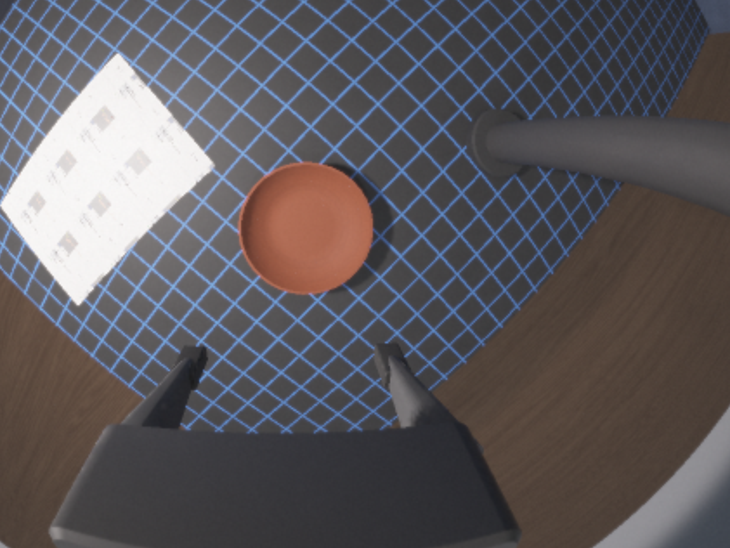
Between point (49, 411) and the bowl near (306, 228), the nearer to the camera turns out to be the bowl near (306, 228).
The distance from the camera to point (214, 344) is 470 mm.
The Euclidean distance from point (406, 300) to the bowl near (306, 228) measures 168 mm.
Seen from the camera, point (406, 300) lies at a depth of 497 mm.
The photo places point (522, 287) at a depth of 524 mm.
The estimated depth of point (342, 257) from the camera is 450 mm.
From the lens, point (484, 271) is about 504 mm away.
